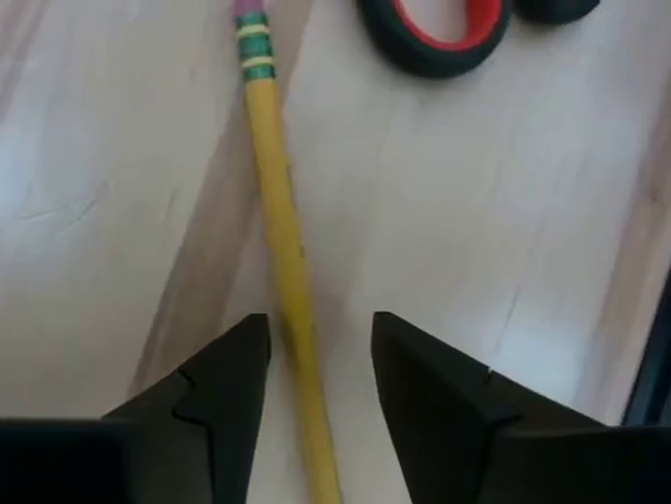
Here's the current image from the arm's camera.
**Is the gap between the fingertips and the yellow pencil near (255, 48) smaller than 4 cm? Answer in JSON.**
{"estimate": false}

